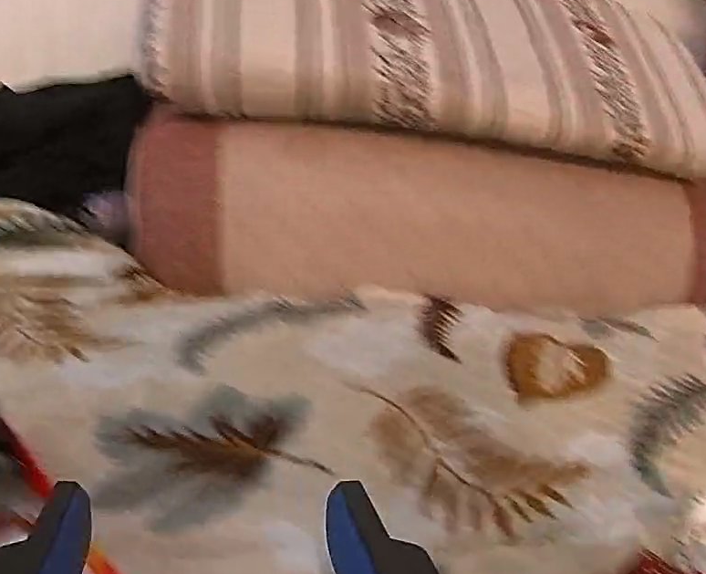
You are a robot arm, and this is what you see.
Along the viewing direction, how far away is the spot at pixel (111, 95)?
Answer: Roughly 66.3 centimeters from the viewpoint.
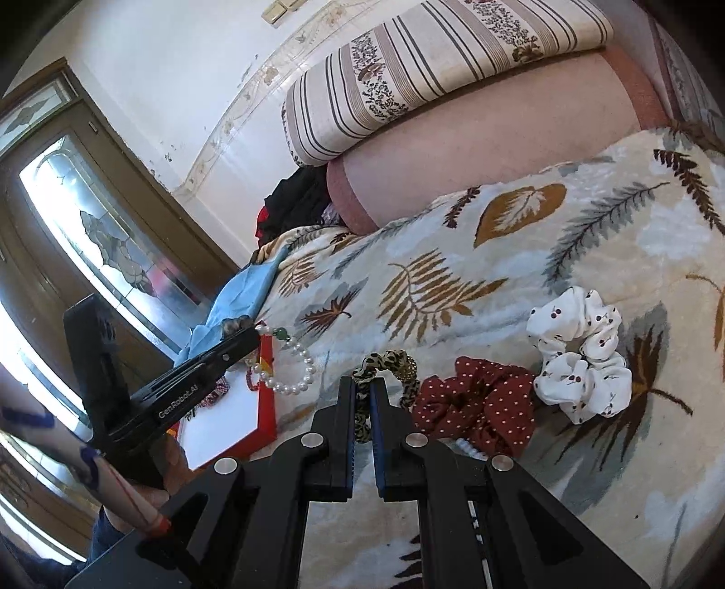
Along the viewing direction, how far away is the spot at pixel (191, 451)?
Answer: Roughly 36.3 centimeters from the viewpoint.
